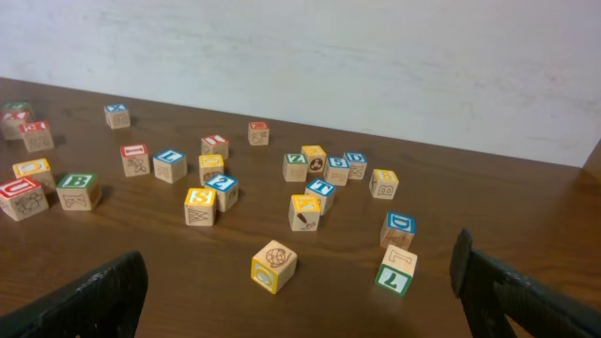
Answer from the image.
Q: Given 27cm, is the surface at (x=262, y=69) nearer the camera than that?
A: No.
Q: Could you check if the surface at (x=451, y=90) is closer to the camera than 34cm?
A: No.
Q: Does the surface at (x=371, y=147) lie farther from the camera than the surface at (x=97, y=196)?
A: Yes.
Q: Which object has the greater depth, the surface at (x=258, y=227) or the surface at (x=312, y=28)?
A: The surface at (x=312, y=28).
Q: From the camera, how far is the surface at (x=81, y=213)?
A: About 33.0cm.
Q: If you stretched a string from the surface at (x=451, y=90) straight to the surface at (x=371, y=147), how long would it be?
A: About 18.5cm.
